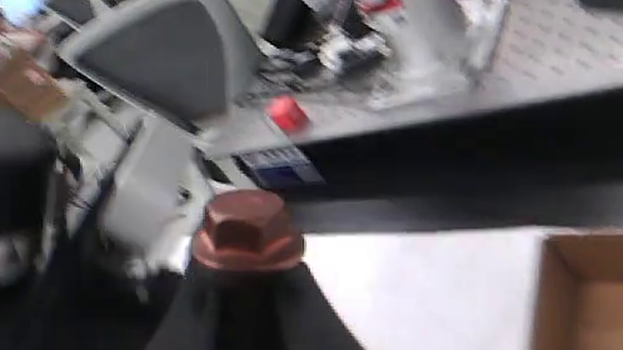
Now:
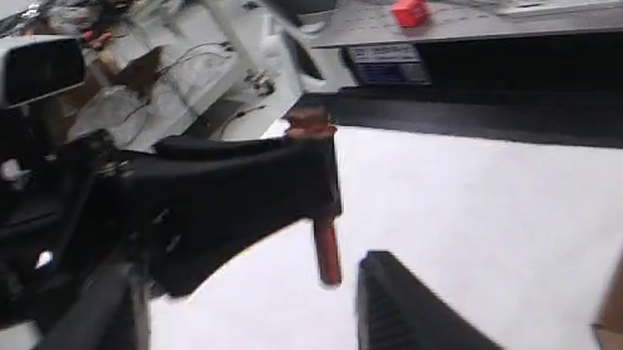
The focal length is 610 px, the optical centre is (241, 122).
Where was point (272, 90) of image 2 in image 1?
[188, 198]
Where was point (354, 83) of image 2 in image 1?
[255, 186]
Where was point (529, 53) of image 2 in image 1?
[401, 141]
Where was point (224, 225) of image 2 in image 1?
moved
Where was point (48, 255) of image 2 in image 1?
out of view
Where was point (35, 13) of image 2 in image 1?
out of view
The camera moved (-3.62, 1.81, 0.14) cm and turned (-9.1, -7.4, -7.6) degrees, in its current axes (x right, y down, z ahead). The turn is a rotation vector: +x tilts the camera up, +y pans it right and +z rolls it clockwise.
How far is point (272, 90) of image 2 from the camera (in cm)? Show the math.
Match in image 1: (188, 198)
Lens distortion: small
Without the rotation = (188, 198) rotated by (9.1, 7.4, 7.6) degrees = (264, 98)
Parallax in x = 264 − 272 = -8 px, too small to triangulate
Depth by eye ≈ 268.4 cm
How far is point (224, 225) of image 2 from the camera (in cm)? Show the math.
Match in image 1: it moved, so can't triangulate
Depth by eye ≈ 24.4 cm
